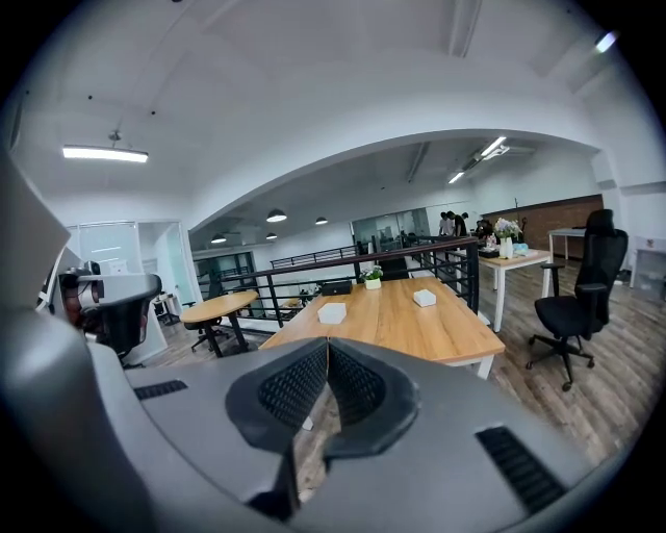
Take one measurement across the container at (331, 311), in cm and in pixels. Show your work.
True span ≈ 16.0 cm
Edges: (317, 313), (346, 313)
Span in pixels = 346 - 317 = 29 px
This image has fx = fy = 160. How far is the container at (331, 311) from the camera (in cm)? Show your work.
Depth = focal length · true span / span in pixels = 160 · 16.0 / 29 = 88.3 cm
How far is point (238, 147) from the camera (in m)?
2.028
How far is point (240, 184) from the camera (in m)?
2.094
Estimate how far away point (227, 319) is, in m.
2.923
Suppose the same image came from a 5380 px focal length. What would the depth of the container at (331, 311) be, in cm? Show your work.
Depth = focal length · true span / span in pixels = 5380 · 16.0 / 29 = 2968.3 cm
